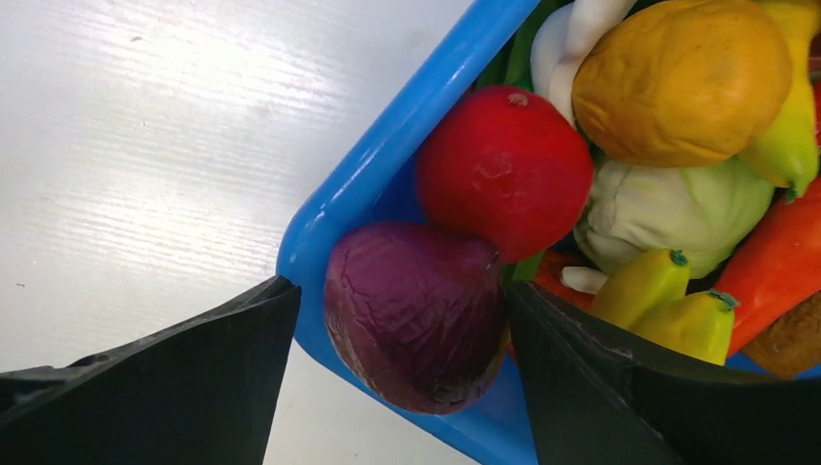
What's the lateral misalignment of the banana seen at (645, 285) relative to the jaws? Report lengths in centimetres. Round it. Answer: right by 11 centimetres
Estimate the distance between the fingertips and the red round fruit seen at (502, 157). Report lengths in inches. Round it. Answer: 2 inches
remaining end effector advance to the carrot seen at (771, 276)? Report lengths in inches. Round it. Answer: 1 inch
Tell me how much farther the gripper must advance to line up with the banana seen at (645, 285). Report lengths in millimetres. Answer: 17 millimetres
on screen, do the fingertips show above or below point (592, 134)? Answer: below
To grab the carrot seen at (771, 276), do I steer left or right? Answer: right
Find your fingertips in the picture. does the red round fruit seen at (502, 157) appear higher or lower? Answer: higher
